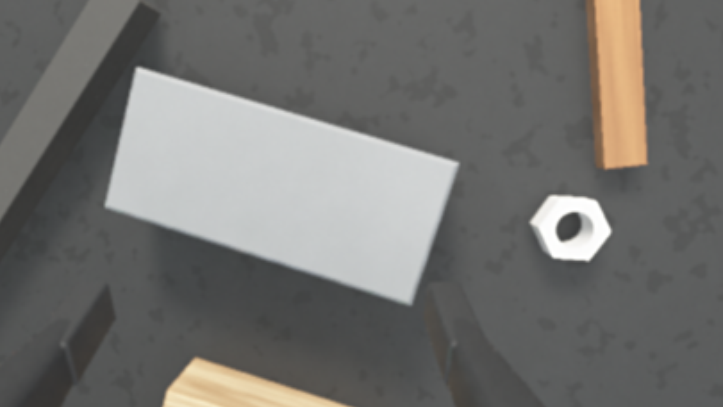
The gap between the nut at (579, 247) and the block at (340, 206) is 3.5 cm.
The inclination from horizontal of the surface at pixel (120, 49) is 89°.
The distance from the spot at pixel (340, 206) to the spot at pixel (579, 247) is 8.2 cm.
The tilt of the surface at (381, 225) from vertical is 90°.
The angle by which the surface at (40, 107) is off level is 0°.
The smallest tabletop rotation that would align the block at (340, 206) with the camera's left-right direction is 17°.
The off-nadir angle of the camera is 7°.
